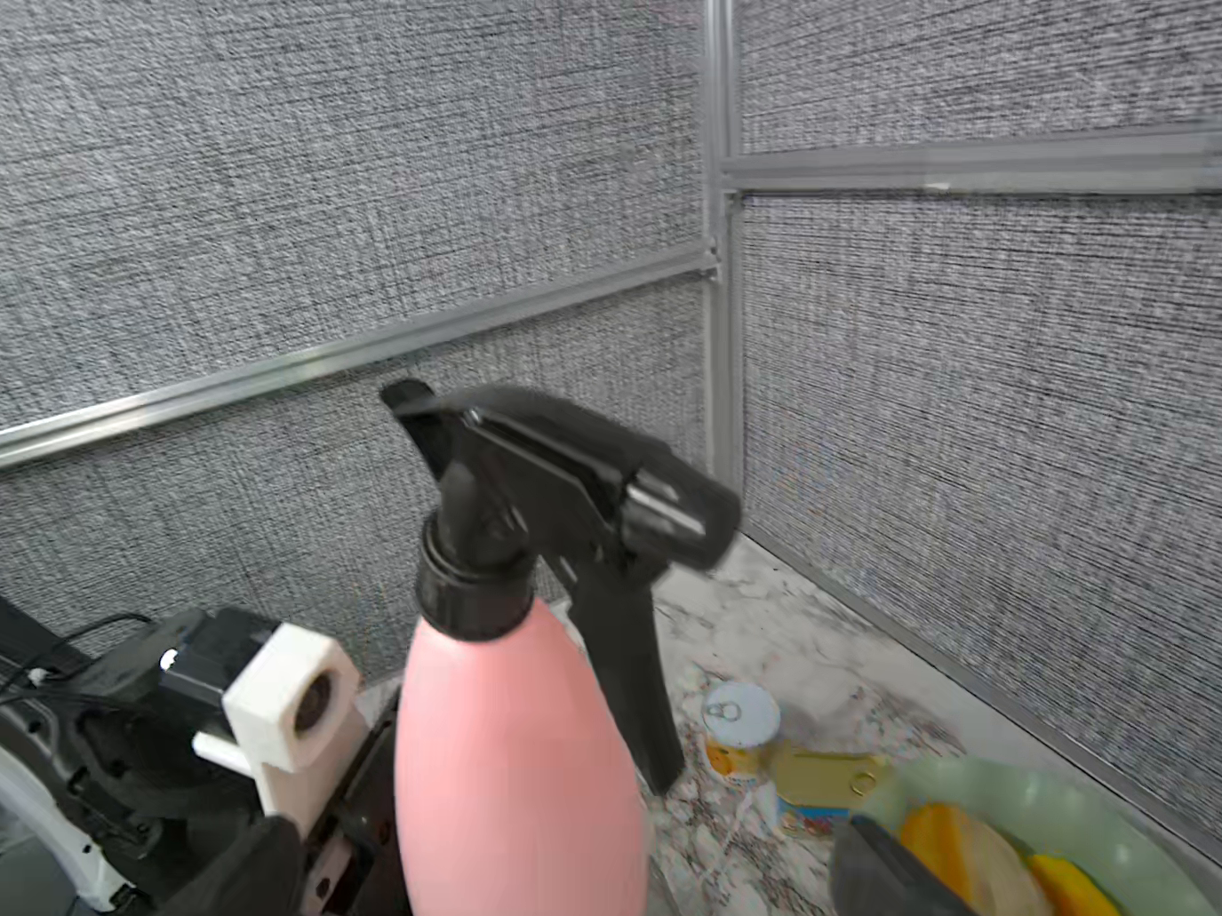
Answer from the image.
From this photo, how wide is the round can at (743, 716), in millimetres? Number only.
64

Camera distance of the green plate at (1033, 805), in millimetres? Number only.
481

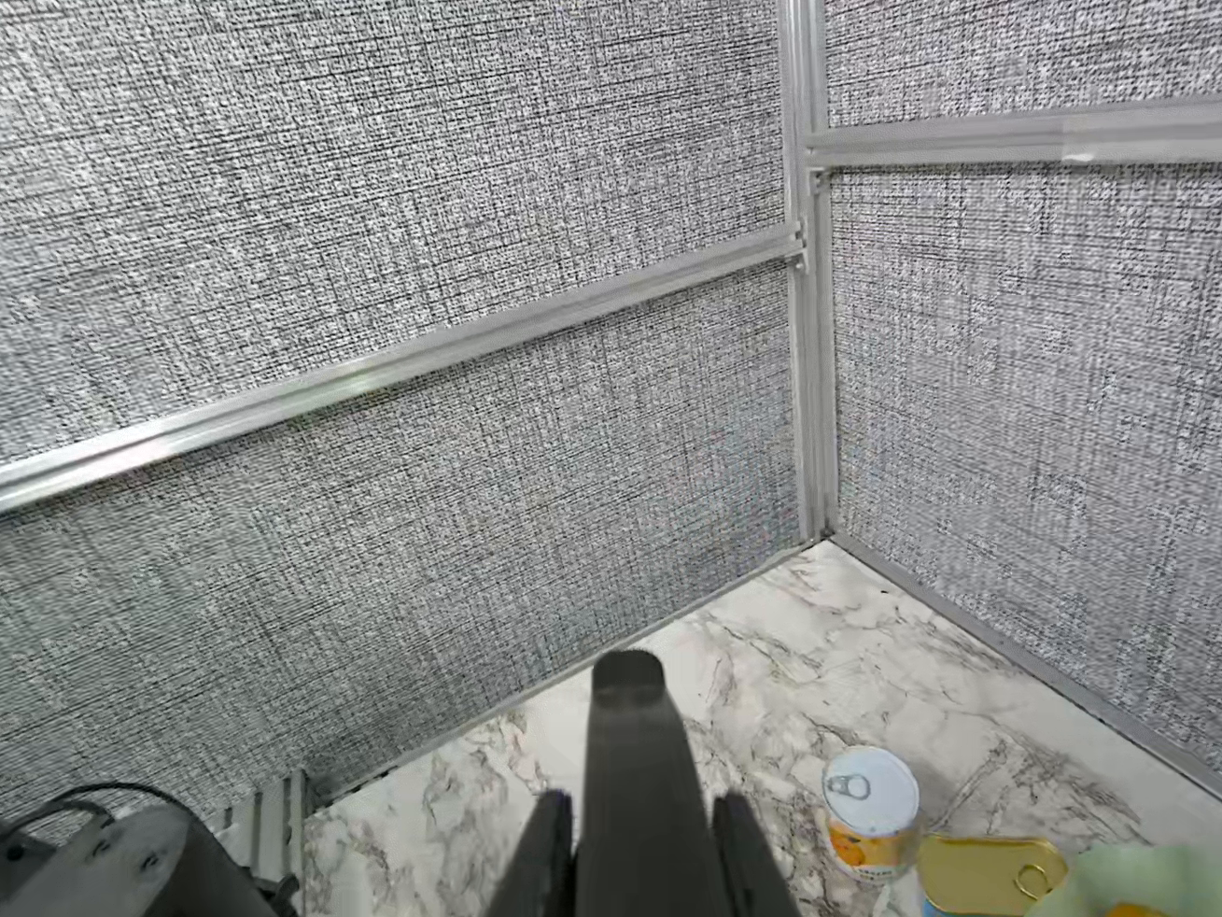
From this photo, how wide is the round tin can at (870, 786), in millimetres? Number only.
69

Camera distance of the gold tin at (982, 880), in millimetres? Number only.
446

